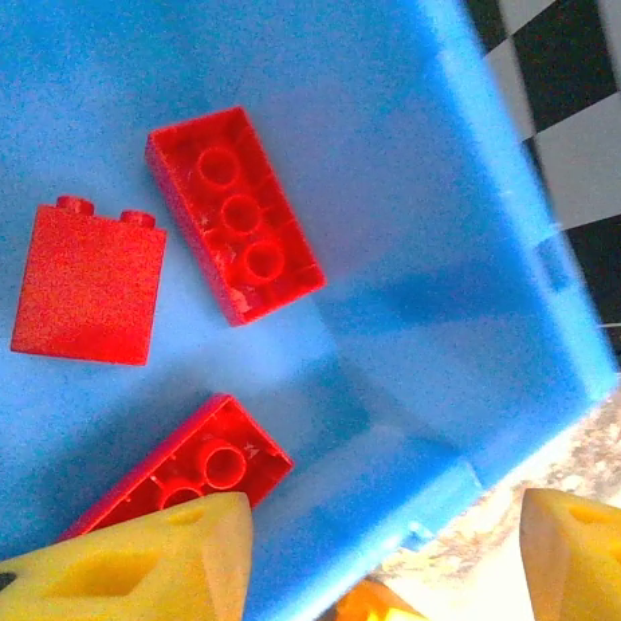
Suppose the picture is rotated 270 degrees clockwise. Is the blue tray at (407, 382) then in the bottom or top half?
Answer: Top.
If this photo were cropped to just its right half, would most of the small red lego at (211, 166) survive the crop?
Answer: No.
